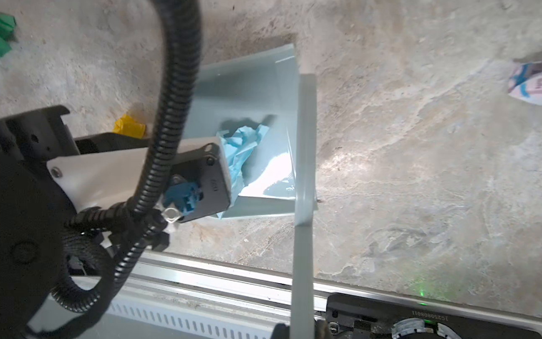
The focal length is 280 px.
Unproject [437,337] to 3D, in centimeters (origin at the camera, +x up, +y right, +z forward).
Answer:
(-14.9, 15.8, 24.8)

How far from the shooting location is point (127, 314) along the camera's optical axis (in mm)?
417

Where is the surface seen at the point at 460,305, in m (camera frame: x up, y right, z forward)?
(-0.121, 0.180, 0.248)

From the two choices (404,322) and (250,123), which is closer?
(250,123)

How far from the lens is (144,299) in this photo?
0.388m

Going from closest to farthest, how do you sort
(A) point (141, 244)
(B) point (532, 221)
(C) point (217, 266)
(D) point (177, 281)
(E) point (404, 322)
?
(A) point (141, 244), (B) point (532, 221), (E) point (404, 322), (C) point (217, 266), (D) point (177, 281)

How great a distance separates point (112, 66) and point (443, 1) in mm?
259

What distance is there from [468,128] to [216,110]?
196mm

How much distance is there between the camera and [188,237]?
1.053 feet

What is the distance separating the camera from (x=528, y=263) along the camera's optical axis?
213 millimetres

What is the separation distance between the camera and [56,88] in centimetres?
28.8

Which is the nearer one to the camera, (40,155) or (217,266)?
(40,155)

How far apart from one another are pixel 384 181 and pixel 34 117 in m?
0.236

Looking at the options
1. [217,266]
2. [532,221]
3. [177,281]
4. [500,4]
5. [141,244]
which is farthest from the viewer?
[177,281]

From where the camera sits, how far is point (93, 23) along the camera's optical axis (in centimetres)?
24.8

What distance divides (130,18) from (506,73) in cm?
27.4

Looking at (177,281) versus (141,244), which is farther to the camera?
(177,281)

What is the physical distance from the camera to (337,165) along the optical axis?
0.759 ft

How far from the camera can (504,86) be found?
17.3 centimetres

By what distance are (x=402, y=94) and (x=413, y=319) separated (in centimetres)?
21.6

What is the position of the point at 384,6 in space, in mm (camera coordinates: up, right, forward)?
(97, 73, 178)

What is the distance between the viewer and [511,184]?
19.4 cm

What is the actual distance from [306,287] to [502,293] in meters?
0.255
